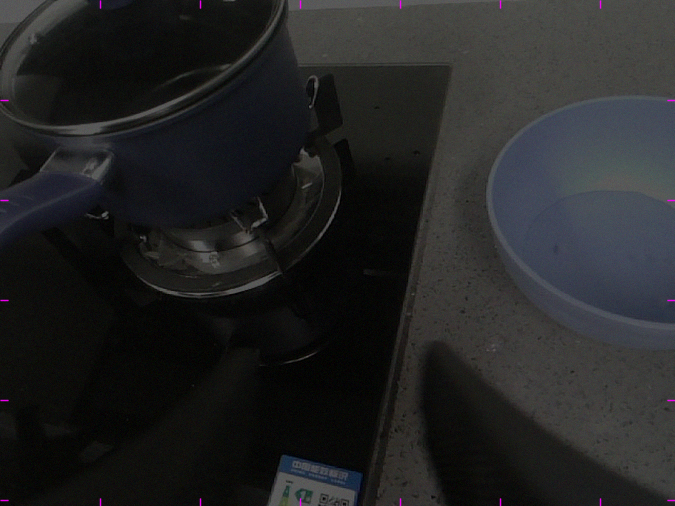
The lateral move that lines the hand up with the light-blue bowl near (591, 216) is 16.1 centimeters to the right.
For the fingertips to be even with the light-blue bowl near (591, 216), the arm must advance 21.3 centimeters.
